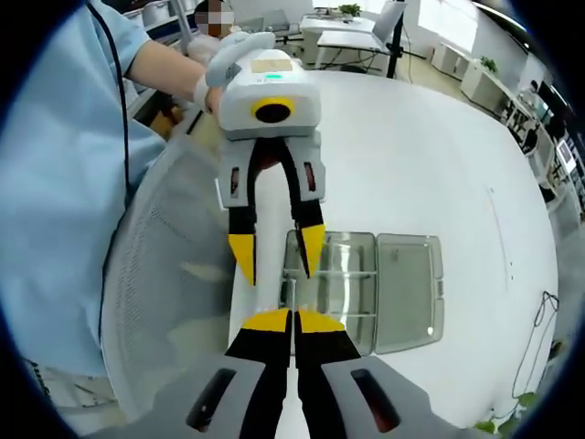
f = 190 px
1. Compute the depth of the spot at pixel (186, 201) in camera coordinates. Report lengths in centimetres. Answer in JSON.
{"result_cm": 25.1}
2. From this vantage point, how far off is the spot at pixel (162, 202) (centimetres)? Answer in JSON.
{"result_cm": 21.4}
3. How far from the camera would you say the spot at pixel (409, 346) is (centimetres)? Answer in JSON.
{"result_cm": 18.6}
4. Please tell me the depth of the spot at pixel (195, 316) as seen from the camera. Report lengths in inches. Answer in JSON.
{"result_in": 10.3}
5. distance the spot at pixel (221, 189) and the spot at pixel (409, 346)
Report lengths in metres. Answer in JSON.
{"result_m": 0.288}
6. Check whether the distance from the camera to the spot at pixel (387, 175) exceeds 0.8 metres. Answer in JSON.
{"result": false}
